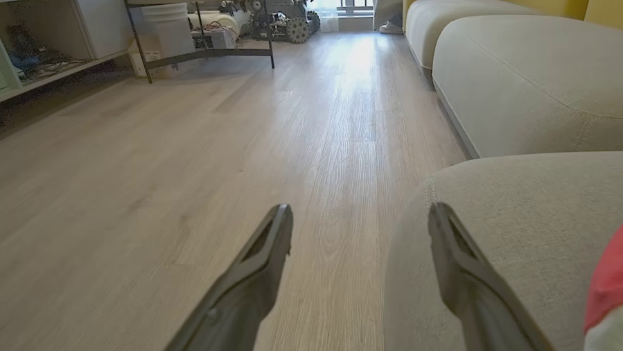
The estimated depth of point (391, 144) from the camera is 1.128 m.
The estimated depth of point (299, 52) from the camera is 2.454 m.
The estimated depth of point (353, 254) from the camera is 0.729 m.
